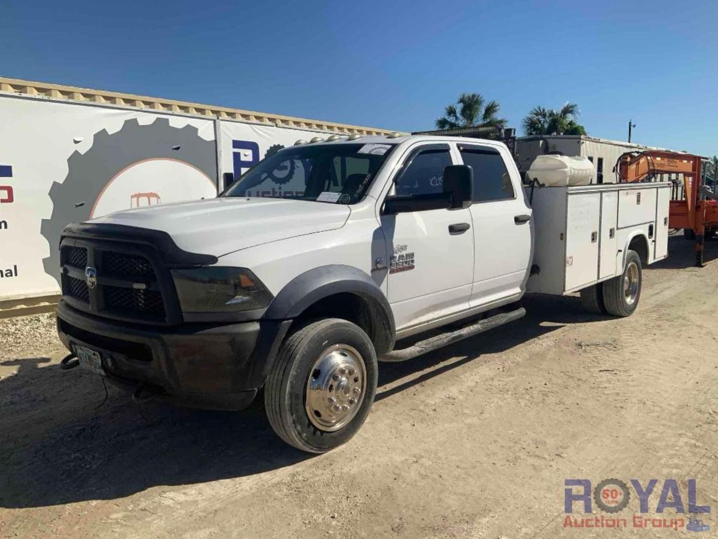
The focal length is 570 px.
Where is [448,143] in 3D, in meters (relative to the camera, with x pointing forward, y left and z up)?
(4.80, -0.76, 1.06)

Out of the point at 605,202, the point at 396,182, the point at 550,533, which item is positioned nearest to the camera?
the point at 550,533

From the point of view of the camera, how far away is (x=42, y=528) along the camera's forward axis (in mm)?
2845

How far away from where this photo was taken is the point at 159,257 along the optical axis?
3063mm

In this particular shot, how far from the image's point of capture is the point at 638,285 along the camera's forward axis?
745 centimetres

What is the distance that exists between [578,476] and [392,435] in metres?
1.20

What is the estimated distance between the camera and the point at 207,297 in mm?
3062

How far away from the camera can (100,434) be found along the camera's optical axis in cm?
390

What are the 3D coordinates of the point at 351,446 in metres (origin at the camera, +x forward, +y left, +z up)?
(3.73, 0.05, -1.16)

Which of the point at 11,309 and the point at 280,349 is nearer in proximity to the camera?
the point at 280,349

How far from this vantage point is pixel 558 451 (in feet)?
11.9

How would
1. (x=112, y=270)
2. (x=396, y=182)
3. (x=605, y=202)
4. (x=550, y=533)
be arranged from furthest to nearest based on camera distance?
(x=605, y=202)
(x=396, y=182)
(x=112, y=270)
(x=550, y=533)

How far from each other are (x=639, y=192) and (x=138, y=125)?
7.07m

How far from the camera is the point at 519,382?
4900 millimetres

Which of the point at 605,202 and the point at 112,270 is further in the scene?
the point at 605,202

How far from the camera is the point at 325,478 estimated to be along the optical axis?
333cm

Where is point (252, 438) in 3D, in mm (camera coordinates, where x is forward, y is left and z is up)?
(3861, 727, -1152)

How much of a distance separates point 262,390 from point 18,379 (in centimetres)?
288

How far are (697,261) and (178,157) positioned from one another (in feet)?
34.3

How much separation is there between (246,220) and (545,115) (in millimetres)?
43142

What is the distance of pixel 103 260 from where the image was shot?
340 cm

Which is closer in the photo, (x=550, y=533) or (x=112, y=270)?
(x=550, y=533)

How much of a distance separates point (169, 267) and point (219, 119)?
7039mm
